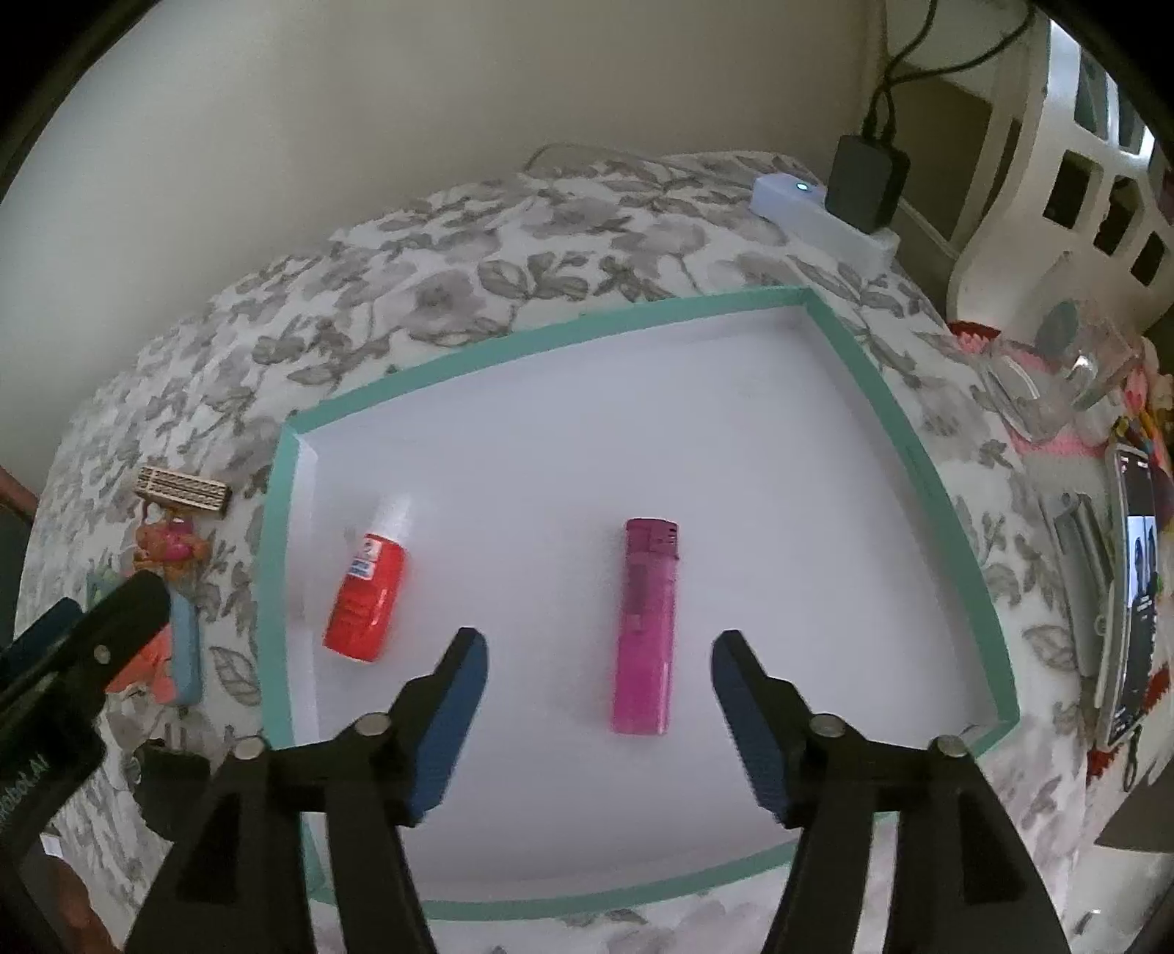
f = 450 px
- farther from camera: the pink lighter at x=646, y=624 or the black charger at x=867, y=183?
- The black charger is further.
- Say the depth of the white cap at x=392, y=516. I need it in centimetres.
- Close to 17.8 cm.
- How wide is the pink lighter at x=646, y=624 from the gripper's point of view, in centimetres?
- Probably around 2.0 cm.
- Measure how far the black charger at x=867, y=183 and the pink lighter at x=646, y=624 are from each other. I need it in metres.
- It's about 0.297 m.
